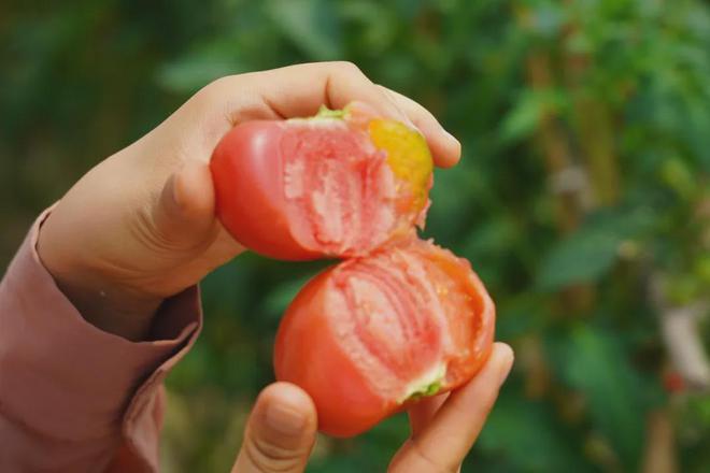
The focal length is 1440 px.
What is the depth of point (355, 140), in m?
0.437
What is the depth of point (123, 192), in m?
0.464
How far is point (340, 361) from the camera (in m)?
0.421
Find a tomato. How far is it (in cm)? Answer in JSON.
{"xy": [322, 183], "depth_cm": 43.3}
